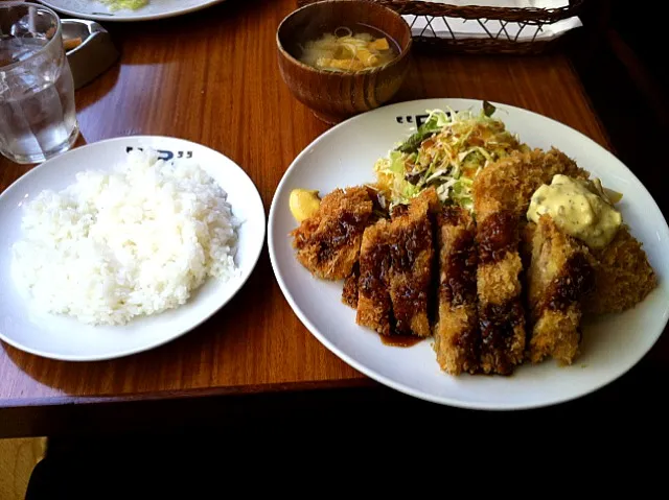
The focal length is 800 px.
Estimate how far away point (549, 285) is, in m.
0.447
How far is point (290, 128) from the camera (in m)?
0.599
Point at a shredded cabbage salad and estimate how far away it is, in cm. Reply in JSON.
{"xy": [445, 156], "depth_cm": 54.0}
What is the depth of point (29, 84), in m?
0.548
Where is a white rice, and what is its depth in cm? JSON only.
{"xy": [127, 240], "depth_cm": 49.3}
